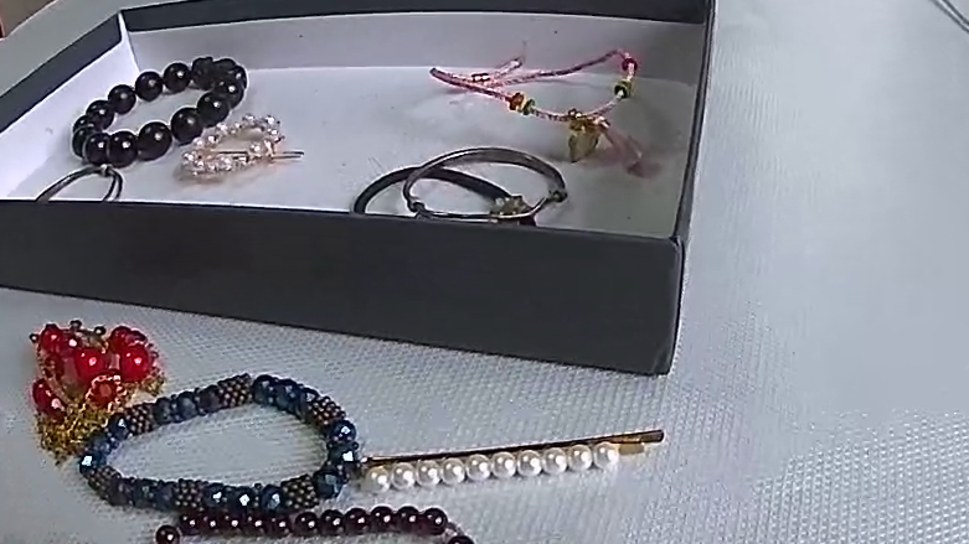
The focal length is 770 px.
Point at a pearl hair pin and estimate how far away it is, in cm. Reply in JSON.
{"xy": [580, 455], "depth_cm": 16.7}
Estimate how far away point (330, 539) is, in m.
0.16
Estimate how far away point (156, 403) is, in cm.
18.1
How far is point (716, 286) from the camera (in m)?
0.21
